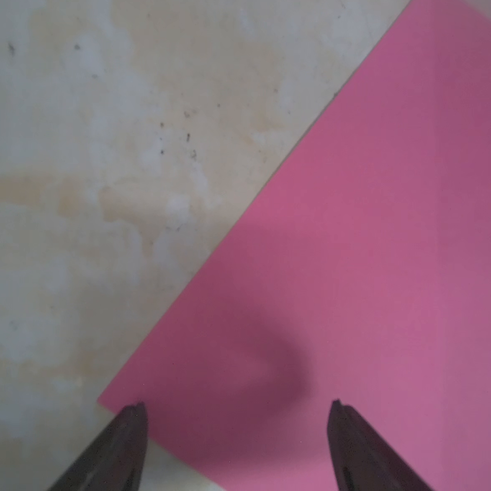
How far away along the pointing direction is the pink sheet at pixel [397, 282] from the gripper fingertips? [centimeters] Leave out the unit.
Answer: 3.0
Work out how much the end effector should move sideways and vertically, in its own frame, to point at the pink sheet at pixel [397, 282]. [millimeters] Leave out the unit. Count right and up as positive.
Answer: [67, 28]
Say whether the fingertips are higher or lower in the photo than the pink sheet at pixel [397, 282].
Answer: lower
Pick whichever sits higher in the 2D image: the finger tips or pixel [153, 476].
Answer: the finger tips
